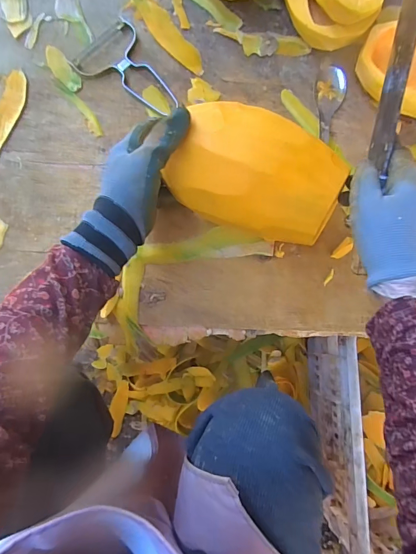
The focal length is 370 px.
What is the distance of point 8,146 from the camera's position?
1.484 feet

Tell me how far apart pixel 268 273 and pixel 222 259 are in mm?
56

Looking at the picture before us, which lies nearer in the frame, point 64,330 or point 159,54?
point 64,330

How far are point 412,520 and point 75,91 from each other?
0.560 m

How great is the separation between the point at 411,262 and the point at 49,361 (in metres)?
0.307

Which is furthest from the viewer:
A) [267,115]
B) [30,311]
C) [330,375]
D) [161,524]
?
[330,375]

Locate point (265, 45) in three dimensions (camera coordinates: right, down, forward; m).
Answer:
(0.075, -0.301, 0.487)

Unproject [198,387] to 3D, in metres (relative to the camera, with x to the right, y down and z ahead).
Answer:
(-0.018, 0.208, 0.706)

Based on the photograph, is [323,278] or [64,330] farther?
[323,278]

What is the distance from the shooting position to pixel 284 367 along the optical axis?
0.685 metres

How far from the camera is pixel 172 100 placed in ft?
1.518

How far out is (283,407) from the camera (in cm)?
33.6

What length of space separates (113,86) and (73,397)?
14.56 inches

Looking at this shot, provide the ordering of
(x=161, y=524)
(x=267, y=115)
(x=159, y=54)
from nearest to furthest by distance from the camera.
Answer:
1. (x=267, y=115)
2. (x=161, y=524)
3. (x=159, y=54)

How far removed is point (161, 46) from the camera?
47.9 cm

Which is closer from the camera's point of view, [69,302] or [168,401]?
[69,302]

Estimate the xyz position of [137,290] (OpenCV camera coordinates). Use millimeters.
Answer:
(-82, 16, 440)

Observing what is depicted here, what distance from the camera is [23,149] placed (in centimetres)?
45.5

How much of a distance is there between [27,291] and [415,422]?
12.95 inches

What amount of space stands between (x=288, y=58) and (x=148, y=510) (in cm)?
57.2

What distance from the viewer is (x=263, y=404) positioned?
333 millimetres

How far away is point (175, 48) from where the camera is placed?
480mm

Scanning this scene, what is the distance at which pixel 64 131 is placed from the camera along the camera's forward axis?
0.461 m
